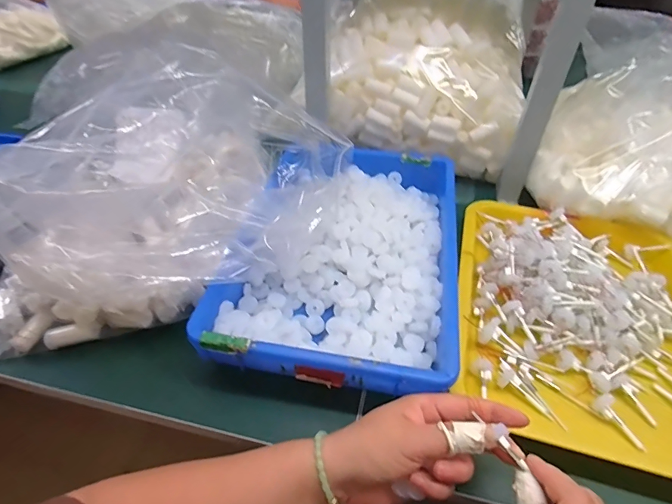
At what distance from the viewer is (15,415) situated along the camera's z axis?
3.481 feet

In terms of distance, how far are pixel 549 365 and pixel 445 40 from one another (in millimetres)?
452

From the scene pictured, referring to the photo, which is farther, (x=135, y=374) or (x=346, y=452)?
(x=135, y=374)

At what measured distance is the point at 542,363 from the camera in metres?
0.416

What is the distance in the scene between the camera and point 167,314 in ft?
1.413

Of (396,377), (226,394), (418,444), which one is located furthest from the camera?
(226,394)

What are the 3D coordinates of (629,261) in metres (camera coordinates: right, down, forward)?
(0.377, 0.012, 0.527)

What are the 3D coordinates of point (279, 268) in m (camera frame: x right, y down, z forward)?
(-0.066, 0.020, 0.481)

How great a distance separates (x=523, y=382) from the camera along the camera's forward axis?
0.398 meters

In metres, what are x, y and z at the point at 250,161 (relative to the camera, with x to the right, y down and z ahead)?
(-0.117, -0.124, 0.558)

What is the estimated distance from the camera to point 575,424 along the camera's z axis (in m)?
0.369

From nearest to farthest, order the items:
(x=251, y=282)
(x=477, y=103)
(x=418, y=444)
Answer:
1. (x=418, y=444)
2. (x=251, y=282)
3. (x=477, y=103)

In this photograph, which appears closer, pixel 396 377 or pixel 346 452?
pixel 346 452

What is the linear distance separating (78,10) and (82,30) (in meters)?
0.051

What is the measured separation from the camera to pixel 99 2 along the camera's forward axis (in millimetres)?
892

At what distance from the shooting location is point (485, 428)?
29.9cm

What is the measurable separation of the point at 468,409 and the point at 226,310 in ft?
0.799

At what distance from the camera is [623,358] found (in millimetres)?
405

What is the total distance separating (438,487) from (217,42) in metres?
0.732

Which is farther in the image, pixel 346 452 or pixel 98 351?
pixel 98 351

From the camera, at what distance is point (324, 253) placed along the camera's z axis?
491 millimetres

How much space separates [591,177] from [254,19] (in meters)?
0.625

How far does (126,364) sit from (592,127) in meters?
0.656
